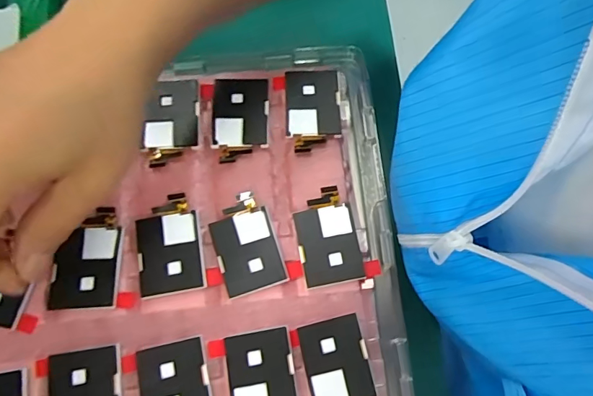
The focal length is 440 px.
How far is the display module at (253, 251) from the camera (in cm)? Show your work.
Opposite edges: (239, 194), (268, 288)
Physical size ≈ 5.7 cm
Size in pixels = √((268 − 239)² + (288 − 194)²) = 98 px
Depth = focal length × physical size ÷ size in pixels = 440 × 5.7 ÷ 98 = 25.6 cm
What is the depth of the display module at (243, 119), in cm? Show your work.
Opposite edges: (231, 78), (231, 160)
Physical size ≈ 5.2 cm
Size in pixels = 160 − 78 = 82 px
Depth = focal length × physical size ÷ size in pixels = 440 × 5.2 ÷ 82 = 27.9 cm
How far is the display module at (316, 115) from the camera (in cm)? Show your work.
Opposite edges: (307, 69), (307, 149)
Physical size ≈ 5.1 cm
Size in pixels = 149 − 69 = 80 px
Depth = focal length × physical size ÷ size in pixels = 440 × 5.1 ÷ 80 = 28.1 cm
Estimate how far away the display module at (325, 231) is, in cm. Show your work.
Opposite edges: (323, 188), (342, 283)
Physical size ≈ 5.7 cm
Size in pixels = √((342 − 323)² + (283 − 188)²) = 97 px
Depth = focal length × physical size ÷ size in pixels = 440 × 5.7 ÷ 97 = 25.9 cm
